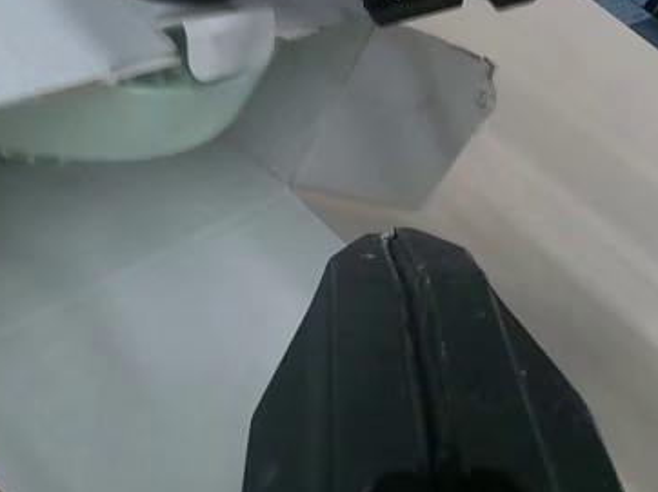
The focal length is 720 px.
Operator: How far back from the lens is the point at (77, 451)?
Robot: 19.8 centimeters
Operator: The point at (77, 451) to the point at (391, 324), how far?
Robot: 15.5 centimeters
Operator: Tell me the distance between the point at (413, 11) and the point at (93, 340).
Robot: 13.7 centimeters
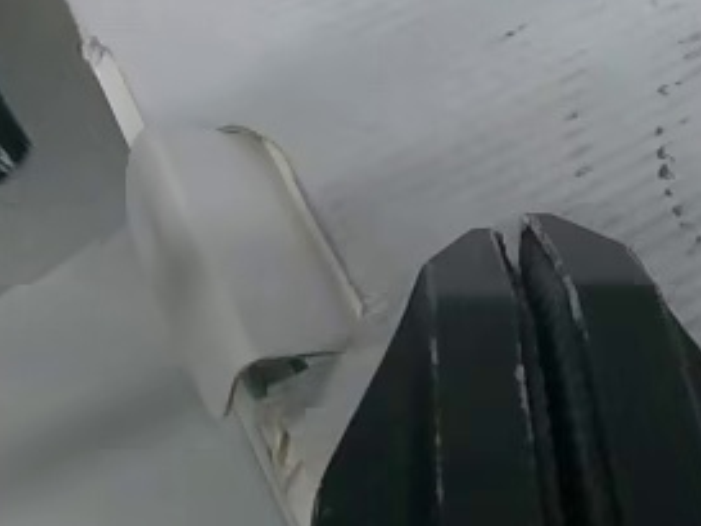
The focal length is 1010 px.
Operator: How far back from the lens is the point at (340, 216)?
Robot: 11.4 centimeters
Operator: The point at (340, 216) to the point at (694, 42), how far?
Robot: 4.8 centimeters
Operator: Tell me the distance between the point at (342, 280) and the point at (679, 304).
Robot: 3.5 centimeters
